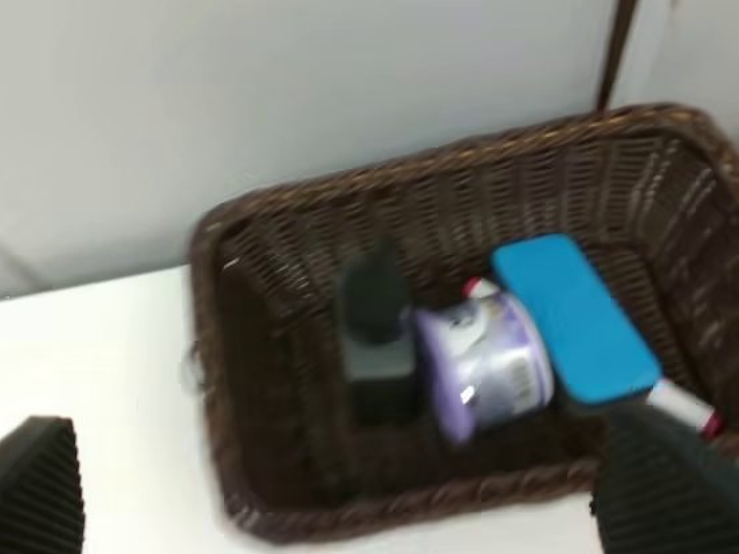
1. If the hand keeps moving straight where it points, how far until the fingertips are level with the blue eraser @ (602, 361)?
Moving straight along its axis, the tool tip reaches the level of the blue eraser @ (602, 361) after 273 mm.
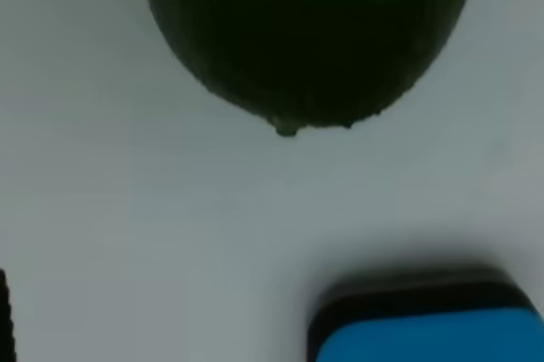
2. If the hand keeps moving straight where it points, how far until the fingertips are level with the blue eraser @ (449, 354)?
Moving straight along its axis, the tool tip reaches the level of the blue eraser @ (449, 354) after 64 mm.
